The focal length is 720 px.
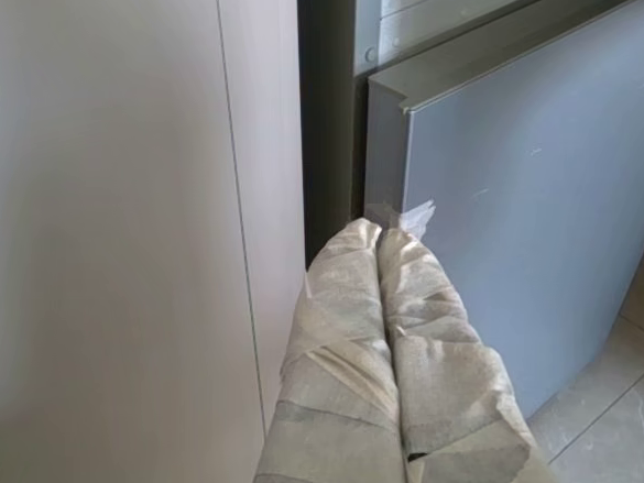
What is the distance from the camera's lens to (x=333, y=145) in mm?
623

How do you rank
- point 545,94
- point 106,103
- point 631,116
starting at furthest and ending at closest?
point 631,116 > point 545,94 > point 106,103

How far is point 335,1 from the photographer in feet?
1.77

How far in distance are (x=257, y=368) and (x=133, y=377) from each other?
0.502 ft

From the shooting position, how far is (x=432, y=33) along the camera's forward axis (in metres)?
0.61

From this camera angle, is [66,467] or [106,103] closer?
[106,103]

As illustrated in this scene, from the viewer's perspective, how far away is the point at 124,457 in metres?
0.65

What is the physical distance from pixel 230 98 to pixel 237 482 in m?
0.49

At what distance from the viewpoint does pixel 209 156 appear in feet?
1.76

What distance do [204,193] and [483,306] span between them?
392mm

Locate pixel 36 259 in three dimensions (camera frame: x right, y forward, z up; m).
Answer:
(-0.190, 0.478, -0.012)

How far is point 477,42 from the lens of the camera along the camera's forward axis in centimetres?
61.2

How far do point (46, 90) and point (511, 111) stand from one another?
38.1 cm

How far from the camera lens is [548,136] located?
27.60 inches

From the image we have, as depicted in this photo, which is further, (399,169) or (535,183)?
(535,183)

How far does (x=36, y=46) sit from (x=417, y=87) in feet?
0.90

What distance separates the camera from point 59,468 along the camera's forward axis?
0.60 m

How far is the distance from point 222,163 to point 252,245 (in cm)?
9.9

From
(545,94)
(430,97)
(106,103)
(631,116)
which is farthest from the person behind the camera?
(631,116)

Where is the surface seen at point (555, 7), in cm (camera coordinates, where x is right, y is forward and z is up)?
(20.7, 66.3, 20.9)

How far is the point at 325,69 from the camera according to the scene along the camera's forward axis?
0.58 m

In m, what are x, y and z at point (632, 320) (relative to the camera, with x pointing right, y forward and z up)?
(0.601, 1.405, -0.154)

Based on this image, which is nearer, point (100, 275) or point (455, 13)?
point (100, 275)
